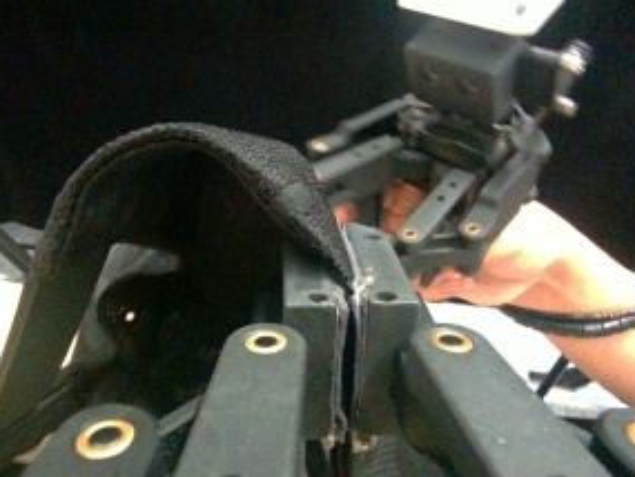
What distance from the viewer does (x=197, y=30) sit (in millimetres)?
971

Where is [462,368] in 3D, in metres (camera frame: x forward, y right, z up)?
(0.068, 0.020, -0.018)

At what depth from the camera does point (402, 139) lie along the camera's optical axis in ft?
0.778

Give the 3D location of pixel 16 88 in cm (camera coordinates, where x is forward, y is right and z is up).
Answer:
(113.4, -73.3, 36.7)

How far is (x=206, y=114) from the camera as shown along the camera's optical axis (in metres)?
1.056

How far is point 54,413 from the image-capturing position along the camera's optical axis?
130 millimetres

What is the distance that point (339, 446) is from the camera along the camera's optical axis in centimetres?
8.7

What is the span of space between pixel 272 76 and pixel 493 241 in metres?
0.854

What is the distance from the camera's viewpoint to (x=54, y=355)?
0.408 feet

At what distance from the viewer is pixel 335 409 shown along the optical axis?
0.083 meters

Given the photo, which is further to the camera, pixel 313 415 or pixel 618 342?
pixel 618 342

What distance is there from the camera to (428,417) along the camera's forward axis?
2.68 inches

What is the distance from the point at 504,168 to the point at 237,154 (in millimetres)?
150

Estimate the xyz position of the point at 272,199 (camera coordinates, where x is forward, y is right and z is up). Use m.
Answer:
(0.093, -0.009, 0.007)

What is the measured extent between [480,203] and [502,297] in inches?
3.51

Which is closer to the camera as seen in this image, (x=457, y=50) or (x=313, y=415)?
(x=313, y=415)

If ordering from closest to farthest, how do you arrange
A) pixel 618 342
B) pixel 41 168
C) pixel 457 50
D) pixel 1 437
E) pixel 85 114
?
pixel 1 437 → pixel 457 50 → pixel 618 342 → pixel 85 114 → pixel 41 168

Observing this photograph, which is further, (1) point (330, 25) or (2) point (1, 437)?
(1) point (330, 25)

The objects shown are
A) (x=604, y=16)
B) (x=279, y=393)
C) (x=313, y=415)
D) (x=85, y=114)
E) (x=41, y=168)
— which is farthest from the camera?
(x=41, y=168)

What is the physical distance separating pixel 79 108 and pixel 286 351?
124.0cm

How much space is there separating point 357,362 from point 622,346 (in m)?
0.287

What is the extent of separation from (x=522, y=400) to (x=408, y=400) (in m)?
0.019

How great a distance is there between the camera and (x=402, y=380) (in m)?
0.078
